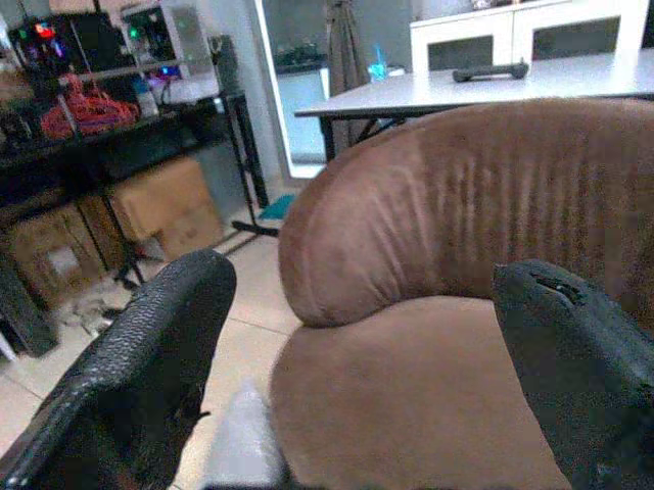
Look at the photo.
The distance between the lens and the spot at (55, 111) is 141.6 centimeters.
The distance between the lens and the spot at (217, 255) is 9.6 centimeters.
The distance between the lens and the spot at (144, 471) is 6.8 centimeters.
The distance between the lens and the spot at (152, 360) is 6.3 centimeters.
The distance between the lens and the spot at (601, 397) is 6.4 centimeters.
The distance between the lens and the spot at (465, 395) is 60.1 centimeters.
